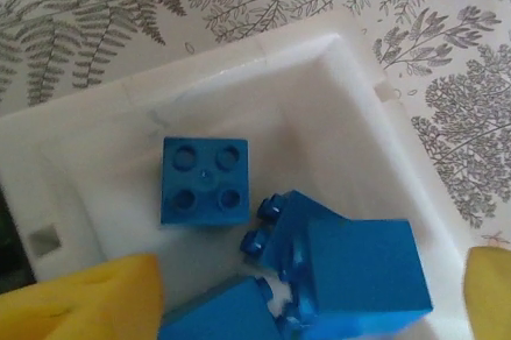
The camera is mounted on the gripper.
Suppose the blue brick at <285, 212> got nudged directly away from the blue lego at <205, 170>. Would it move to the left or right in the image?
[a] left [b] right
b
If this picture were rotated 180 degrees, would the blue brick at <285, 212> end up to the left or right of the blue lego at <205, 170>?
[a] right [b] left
b
